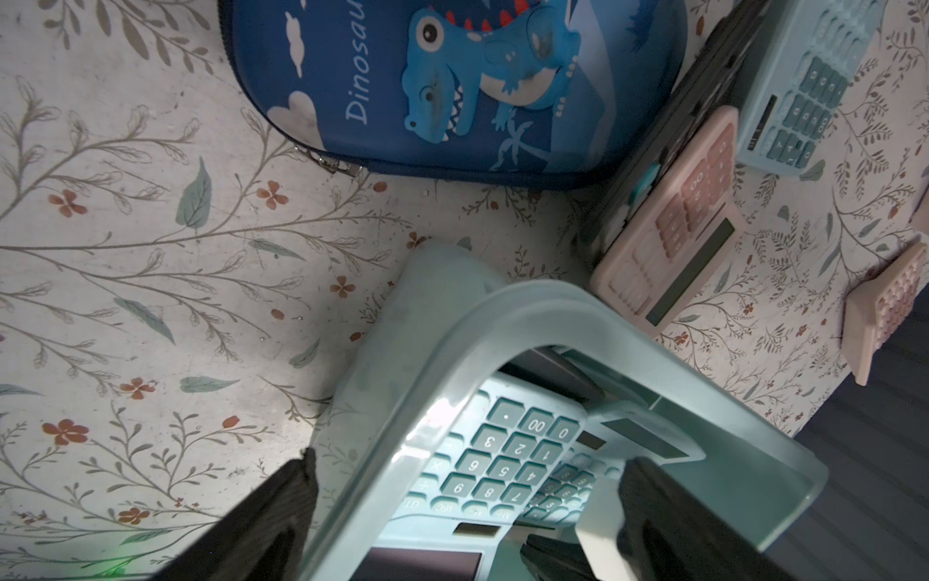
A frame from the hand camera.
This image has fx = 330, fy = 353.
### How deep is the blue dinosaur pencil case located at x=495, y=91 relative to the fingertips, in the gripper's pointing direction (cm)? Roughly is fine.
Roughly 12 centimeters.

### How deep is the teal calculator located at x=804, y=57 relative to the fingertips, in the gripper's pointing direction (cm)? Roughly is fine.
Roughly 20 centimeters.

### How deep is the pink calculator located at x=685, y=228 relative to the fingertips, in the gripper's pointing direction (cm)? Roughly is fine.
Roughly 16 centimeters.

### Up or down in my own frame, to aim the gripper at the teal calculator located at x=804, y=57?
Move the gripper up.

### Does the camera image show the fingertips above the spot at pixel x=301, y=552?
Yep.

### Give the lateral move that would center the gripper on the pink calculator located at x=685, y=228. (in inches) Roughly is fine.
I'd say 6 inches right.

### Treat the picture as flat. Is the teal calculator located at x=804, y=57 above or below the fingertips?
The teal calculator located at x=804, y=57 appears above the fingertips in the picture.

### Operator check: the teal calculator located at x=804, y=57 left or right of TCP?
Right!

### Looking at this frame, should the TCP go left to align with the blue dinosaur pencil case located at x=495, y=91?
nope

